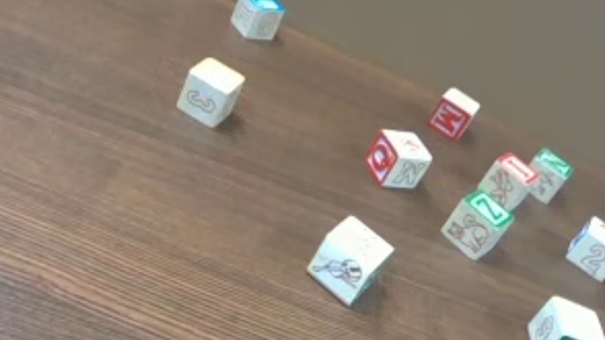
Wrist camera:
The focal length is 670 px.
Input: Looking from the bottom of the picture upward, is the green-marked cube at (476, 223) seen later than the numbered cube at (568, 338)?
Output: yes
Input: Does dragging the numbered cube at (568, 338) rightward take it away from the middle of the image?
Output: yes
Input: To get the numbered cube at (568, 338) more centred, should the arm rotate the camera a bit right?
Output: yes
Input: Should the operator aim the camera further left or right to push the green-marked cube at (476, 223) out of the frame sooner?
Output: left
